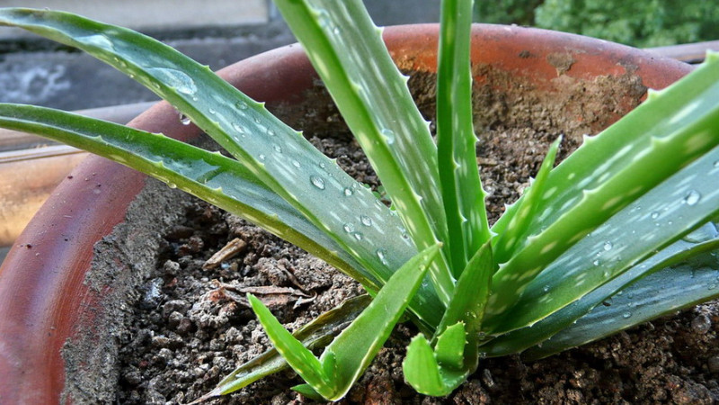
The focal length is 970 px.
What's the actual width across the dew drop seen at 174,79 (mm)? 7 mm.
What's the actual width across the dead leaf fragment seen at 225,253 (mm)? 7 mm.
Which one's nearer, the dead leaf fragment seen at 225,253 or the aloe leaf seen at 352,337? The aloe leaf.
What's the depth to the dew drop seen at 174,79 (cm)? 38.5 cm.
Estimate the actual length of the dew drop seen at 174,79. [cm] 2.1 cm.
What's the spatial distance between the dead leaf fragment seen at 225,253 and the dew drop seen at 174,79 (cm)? 12.7 cm.
